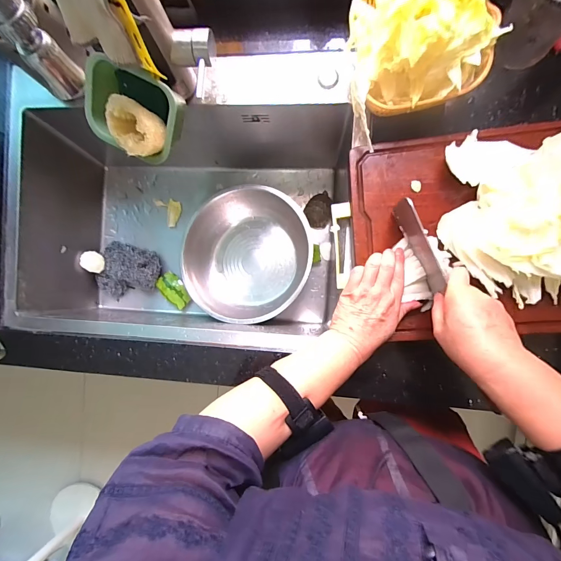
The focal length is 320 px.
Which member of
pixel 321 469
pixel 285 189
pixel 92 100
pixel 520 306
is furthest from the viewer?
pixel 285 189

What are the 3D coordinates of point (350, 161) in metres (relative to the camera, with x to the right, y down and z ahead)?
(0.098, -0.164, 0.480)

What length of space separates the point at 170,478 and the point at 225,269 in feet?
1.723

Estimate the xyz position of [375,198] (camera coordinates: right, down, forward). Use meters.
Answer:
(0.131, -0.111, 0.471)

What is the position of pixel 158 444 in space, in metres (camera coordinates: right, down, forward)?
(-0.105, 0.141, 0.258)

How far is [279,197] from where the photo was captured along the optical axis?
63.7 centimetres

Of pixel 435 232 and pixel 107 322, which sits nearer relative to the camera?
pixel 435 232

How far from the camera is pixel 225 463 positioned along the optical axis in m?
0.267

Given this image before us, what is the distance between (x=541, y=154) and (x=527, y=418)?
32.8cm

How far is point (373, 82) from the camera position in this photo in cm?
44.0

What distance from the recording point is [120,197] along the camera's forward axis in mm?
759

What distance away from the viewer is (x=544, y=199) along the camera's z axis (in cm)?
41.3

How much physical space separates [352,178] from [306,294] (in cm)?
28.3

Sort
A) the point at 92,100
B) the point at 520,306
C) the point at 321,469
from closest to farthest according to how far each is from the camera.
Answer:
1. the point at 321,469
2. the point at 520,306
3. the point at 92,100

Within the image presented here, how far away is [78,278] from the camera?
0.679 m

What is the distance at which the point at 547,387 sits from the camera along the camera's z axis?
0.946ft

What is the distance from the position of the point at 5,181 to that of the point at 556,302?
0.858m

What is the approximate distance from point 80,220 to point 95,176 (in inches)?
4.35

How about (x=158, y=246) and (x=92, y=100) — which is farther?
(x=158, y=246)

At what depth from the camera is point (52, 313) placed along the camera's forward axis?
1.938ft

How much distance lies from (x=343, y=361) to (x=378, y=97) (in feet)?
1.147

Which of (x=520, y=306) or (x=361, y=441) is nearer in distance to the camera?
(x=361, y=441)

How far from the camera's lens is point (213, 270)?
28.11 inches
